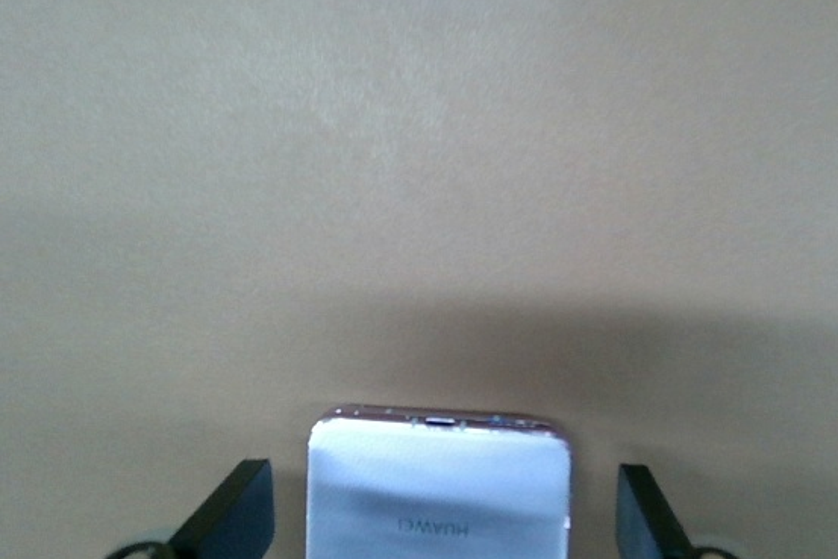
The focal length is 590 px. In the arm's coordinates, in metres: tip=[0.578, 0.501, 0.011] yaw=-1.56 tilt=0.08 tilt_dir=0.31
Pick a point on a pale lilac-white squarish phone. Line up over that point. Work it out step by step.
Pale lilac-white squarish phone: at (440, 520)
Where the gripper would land: (450, 476)
Error right in the picture ≈ -0.003 m
Error up in the picture ≈ -0.013 m
Picture right, in the arm's axes = (cos(yaw), sin(yaw)) = (cos(-1.56), sin(-1.56)) = (0.011, -1.000)
Picture up, in the arm's axes = (-sin(yaw), cos(yaw)) = (1.000, 0.011)
Move = error right · picture right + error up · picture up = -0.003 · (0.011, -1.000) + (-0.013) · (1.000, 0.011) = (-0.013, 0.003) m
New position = tip + move = (0.578, 0.501) + (-0.013, 0.003) = (0.565, 0.504) m
Length of the move = √((-0.013)² + 0.003²) = 0.013 m
Lined up before the move (within 0.02 m)? 0.013 < 0.02, so yes
